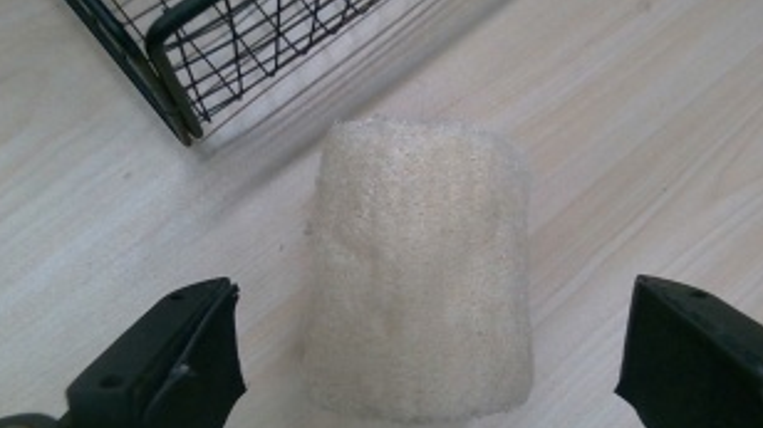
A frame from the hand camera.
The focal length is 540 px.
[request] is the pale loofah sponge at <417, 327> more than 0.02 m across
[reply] yes
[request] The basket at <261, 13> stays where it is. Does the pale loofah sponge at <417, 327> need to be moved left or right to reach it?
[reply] left
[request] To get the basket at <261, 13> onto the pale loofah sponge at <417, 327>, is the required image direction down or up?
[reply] down
